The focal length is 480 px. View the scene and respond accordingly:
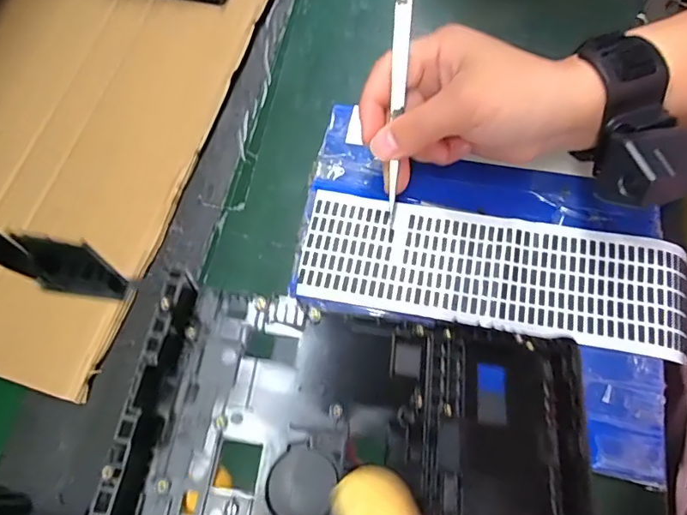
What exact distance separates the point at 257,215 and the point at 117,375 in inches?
4.64

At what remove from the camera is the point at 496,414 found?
0.550 feet

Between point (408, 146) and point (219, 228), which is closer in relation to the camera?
point (408, 146)

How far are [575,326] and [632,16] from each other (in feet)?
0.818

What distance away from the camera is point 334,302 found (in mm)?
273

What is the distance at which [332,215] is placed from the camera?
28.6cm

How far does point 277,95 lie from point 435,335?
0.227 metres

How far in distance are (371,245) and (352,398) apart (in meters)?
0.126

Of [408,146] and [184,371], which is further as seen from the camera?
[408,146]

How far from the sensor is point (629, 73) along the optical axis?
219 millimetres

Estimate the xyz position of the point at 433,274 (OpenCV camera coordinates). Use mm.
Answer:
(51, 9, 271)

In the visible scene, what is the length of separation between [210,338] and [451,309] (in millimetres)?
140

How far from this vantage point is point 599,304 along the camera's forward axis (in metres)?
0.255

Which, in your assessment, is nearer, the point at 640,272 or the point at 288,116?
the point at 640,272

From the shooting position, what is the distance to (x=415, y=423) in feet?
0.538

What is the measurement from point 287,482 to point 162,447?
0.133 ft

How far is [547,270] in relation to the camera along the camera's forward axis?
0.864 feet

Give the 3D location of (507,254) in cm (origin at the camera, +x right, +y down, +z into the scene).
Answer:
(9.3, -0.2, 26.7)

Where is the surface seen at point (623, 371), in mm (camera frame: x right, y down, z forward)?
(145, 59, 245)

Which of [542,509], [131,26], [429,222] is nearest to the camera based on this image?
[542,509]

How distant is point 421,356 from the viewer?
0.568 feet

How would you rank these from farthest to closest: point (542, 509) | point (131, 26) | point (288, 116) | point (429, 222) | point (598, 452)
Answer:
1. point (131, 26)
2. point (288, 116)
3. point (429, 222)
4. point (598, 452)
5. point (542, 509)

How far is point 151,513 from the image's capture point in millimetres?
150
